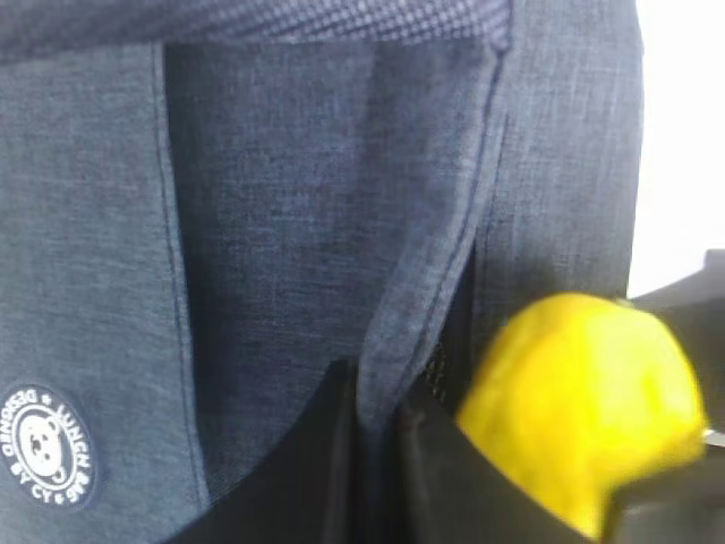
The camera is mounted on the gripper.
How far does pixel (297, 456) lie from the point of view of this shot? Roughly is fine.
8 centimetres

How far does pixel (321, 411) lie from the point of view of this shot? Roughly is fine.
9 centimetres

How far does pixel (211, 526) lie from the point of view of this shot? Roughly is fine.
6 centimetres

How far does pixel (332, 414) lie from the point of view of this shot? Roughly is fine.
9 centimetres

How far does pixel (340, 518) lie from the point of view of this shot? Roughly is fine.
7 centimetres

